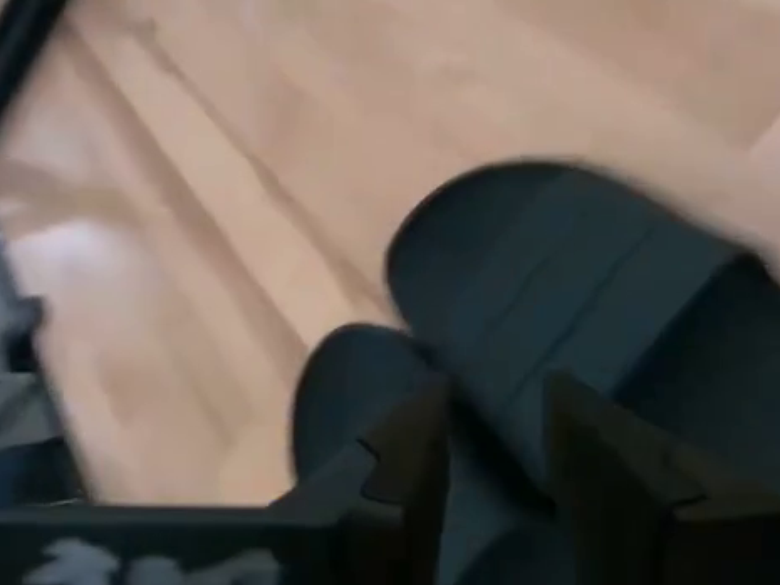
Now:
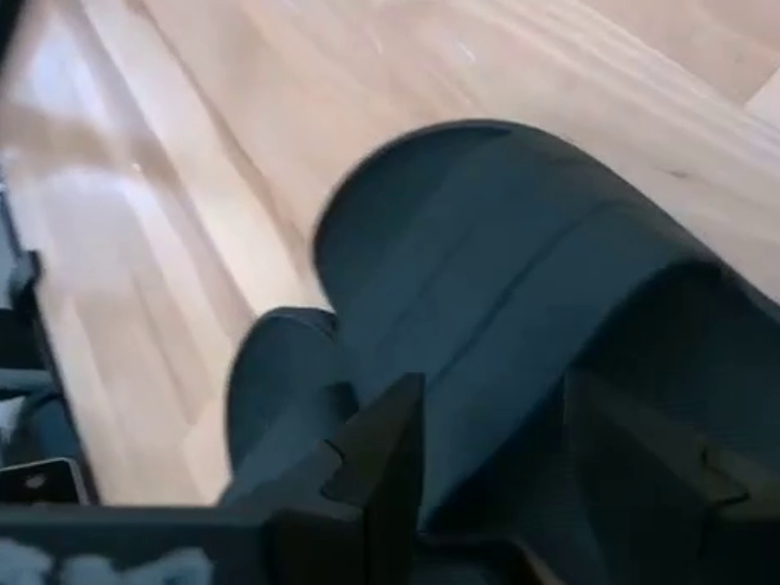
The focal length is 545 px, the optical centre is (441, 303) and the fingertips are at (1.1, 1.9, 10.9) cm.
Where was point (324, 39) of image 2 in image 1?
[371, 98]
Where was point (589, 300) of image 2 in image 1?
[662, 303]
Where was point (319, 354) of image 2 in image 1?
[394, 364]
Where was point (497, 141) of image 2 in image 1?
[567, 174]
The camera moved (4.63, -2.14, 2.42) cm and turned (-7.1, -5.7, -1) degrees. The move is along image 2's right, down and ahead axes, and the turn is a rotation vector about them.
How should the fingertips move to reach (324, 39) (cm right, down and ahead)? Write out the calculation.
Match in image 1: (371, 98)
Lens distortion: small
Corrected for the turn = (371, 98) rotated by (7.1, 5.7, 1) degrees = (428, 18)
Disparity in x = 428 − 324 = 104 px
Pixels from centre = 428 − 441 = -13 px
Depth = (focal length × move right − pixels from centre × move ahead) / disparity = (545 × 4.63 − (-13) × 2.42) / 104 = (2523.35 − (-31.46)) / 104 = 2554.81 / 104 = 24.6 cm
Right of the camera = (x − centre x) × depth / focal length = (324 − 441) × 24.6 / 545 = -5.3 cm
Down from the camera = (y − centre y) × depth / focal length = (39 − 303) × 24.6 / 545 = -11.9 cm
From the fingertips = (right, down, depth) − fingertips = (-5.3, -11.9, 24.6) − (1.1, 1.9, 10.9) = (-6.4, -13.8, 13.7) cm
Between the fingers? no
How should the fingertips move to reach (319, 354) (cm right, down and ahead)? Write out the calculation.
Match in image 1: (394, 364)
Lens distortion: small
Corrected for the turn = (394, 364) rotated by (7.1, 5.7, 1) degrees = (448, 296)
Disparity in x = 448 − 319 = 129 px
Pixels from centre = 448 − 441 = 7 px
Depth = (focal length × move right − pixels from centre × move ahead) / disparity = (545 × 4.63 − 7 × 2.42) / 129 = (2523.35 − 16.94) / 129 = 2506.41 / 129 = 19.4 cm
Right of the camera = (x − centre x) × depth / focal length = (319 − 441) × 19.4 / 545 = -4.3 cm
Down from the camera = (y − centre y) × depth / focal length = (354 − 303) × 19.4 / 545 = 1.8 cm
From the fingertips = (right, down, depth) − fingertips = (-4.3, 1.8, 19.4) − (1.1, 1.9, 10.9) = (-5.4, -0.1, 8.5) cm
Between the fingers? no
